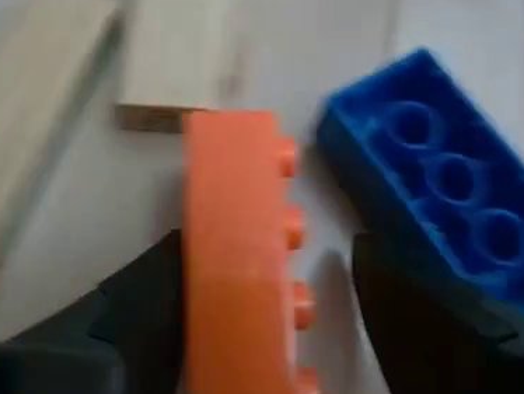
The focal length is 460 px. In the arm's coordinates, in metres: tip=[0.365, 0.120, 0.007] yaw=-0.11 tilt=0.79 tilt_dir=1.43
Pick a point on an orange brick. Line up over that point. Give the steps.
Orange brick: at (243, 268)
Spot straight below the gripper: (281, 254)
Offset right in the image ≈ -0.010 m
Offset up in the image ≈ -0.008 m
Image right, in the arm's axes = (cos(yaw), sin(yaw)) = (cos(-0.11), sin(-0.11)) = (0.994, -0.110)
Image up, in the arm's axes = (-sin(yaw), cos(yaw)) = (0.110, 0.994)
Move = offset right · image right + offset up · image up = -0.010 · (0.994, -0.110) + (-0.008) · (0.110, 0.994) = (-0.011, -0.007) m
Goal = tip + move = (0.365, 0.120) + (-0.011, -0.007) = (0.354, 0.113) m
Length of the move = √((-0.011)² + (-0.007)²) = 0.013 m
Lined up before the move (within 0.02 m)? 0.013 < 0.02, so yes
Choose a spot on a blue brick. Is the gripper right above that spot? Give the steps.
Blue brick: at (458, 199)
Spot straight below the gripper: (281, 254)
Offset right in the image ≈ 0.041 m
Offset up in the image ≈ 0.012 m
Image right, in the arm's axes = (cos(yaw), sin(yaw)) = (cos(-0.11), sin(-0.11)) = (0.994, -0.110)
Image up, in the arm's axes = (-sin(yaw), cos(yaw)) = (0.110, 0.994)
Move = offset right · image right + offset up · image up = 0.041 · (0.994, -0.110) + 0.012 · (0.110, 0.994) = (0.042, 0.007) m
Goal = tip + move = (0.365, 0.120) + (0.042, 0.007) = (0.407, 0.127) m
Length of the move = √(0.042² + 0.007²) = 0.043 m
Lined up (within 0.02 m)? 0.043 ≥ 0.02, so no
